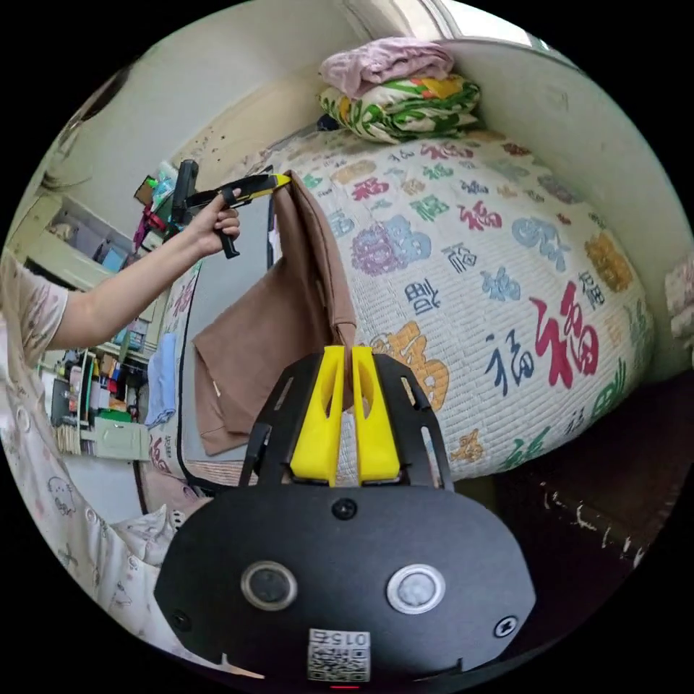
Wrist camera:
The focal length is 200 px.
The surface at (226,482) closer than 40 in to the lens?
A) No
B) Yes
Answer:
B
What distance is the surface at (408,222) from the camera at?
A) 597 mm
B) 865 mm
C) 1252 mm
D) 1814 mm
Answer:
A
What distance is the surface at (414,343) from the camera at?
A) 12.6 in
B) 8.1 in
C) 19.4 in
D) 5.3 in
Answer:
C
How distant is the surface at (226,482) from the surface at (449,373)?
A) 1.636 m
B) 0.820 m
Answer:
B
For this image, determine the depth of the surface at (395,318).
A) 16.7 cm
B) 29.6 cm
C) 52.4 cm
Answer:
C
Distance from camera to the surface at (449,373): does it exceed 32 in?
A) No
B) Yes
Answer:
A
